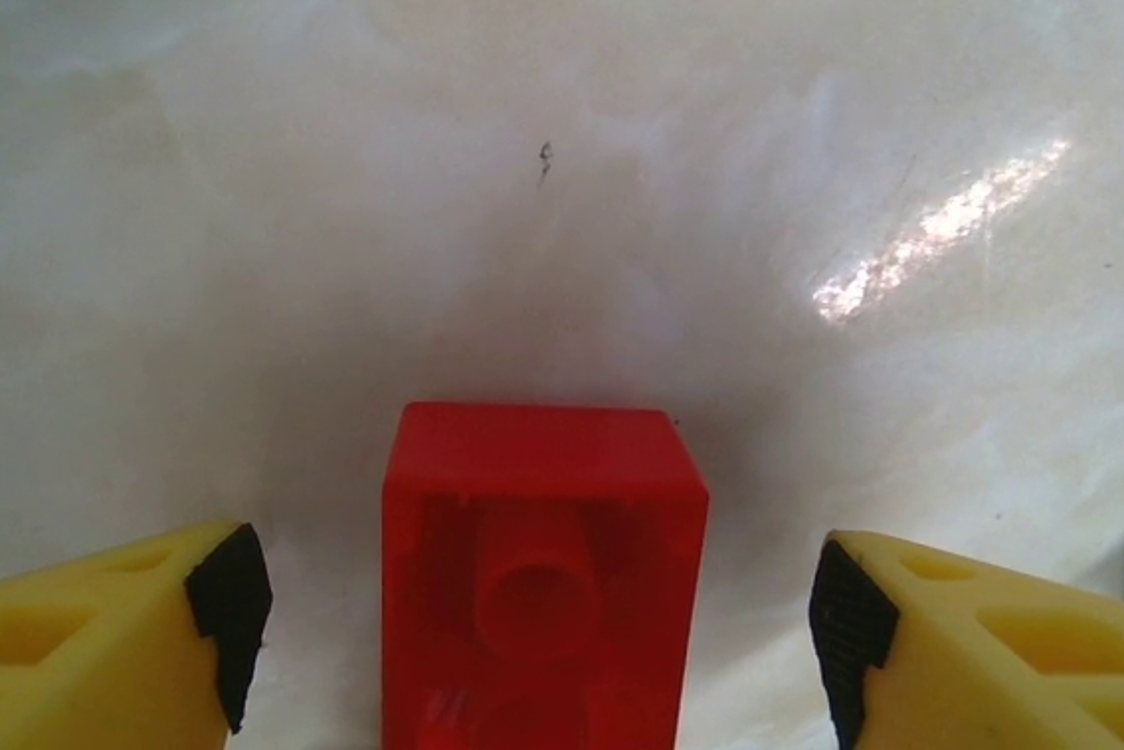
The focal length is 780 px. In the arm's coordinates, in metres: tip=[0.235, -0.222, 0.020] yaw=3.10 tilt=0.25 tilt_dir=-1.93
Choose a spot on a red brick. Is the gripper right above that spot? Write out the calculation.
Red brick: pixel (541, 572)
Spot straight below the gripper: (537, 565)
Offset right in the image ≈ 0.000 m
Offset up in the image ≈ 0.007 m
Image right, in the arm's axes = (cos(yaw), sin(yaw)) = (cos(3.10), sin(3.10)) = (-0.999, 0.042)
Image up, in the arm's axes = (-sin(yaw), cos(yaw)) = (-0.042, -0.999)
Move = offset right * image right + offset up * image up = 0.000 * (-0.999, 0.042) + 0.007 * (-0.042, -0.999) = (0.000, -0.007) m
New position = tip + move = (0.235, -0.222) + (0.000, -0.007) = (0.235, -0.229) m
Distance to move = sqrt(0.000^2 + (-0.007)^2) = 0.007 m
Lined up (within 0.02 m)? 0.007 < 0.02, so yes
